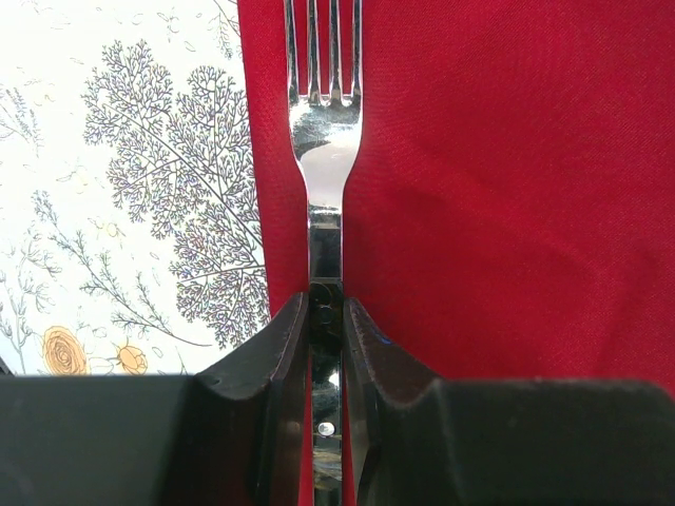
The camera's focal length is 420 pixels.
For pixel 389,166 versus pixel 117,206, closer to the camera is pixel 389,166.
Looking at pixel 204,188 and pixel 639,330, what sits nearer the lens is pixel 639,330.
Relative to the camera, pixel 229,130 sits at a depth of 16.0 centimeters.
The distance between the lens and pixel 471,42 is 11.9 centimeters.
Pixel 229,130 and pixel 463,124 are 8.7 centimeters apart.
